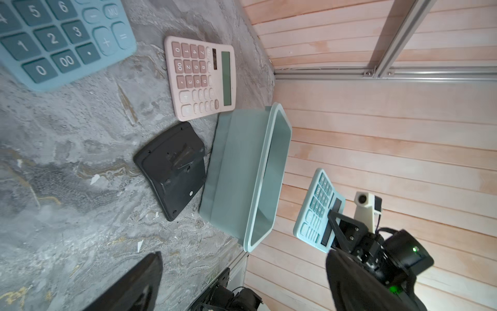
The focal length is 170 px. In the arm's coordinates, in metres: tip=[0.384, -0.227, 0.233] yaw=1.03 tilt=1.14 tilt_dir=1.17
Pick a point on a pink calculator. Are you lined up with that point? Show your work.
Pink calculator: pixel (201, 63)
Where the gripper would land if lowered straight down: (58, 180)
Gap right in the picture ≈ 0.207 m
Gap up in the picture ≈ 0.127 m
Picture right, in the arm's axes = (cos(yaw), sin(yaw)) = (cos(1.03), sin(1.03)) = (0.515, 0.857)
Picture up, in the arm's axes = (-sin(yaw), cos(yaw)) = (-0.857, 0.515)
Move = gap right * picture right + gap up * picture up = 0.207 * (0.515, 0.857) + 0.127 * (-0.857, 0.515) = (-0.002, 0.243) m
New position = tip + move = (0.384, -0.227) + (-0.002, 0.243) = (0.382, 0.016) m
Length of the move = sqrt((-0.002)^2 + 0.243^2) = 0.243 m
Lined up (within 0.02 m)? 0.243 >= 0.02, so no
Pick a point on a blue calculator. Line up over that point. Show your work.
Blue calculator: pixel (323, 200)
Where the gripper would land if lowered straight down: (58, 180)
Gap right in the picture ≈ 0.264 m
Gap up in the picture ≈ -0.103 m
Picture right, in the arm's axes = (cos(yaw), sin(yaw)) = (cos(1.03), sin(1.03)) = (0.515, 0.857)
Picture up, in the arm's axes = (-sin(yaw), cos(yaw)) = (-0.857, 0.515)
Move = gap right * picture right + gap up * picture up = 0.264 * (0.515, 0.857) + (-0.103) * (-0.857, 0.515) = (0.224, 0.173) m
New position = tip + move = (0.384, -0.227) + (0.224, 0.173) = (0.608, -0.054) m
Length of the move = sqrt(0.224^2 + 0.173^2) = 0.283 m
Lined up before moving (within 0.02 m)? 0.283 >= 0.02, so no
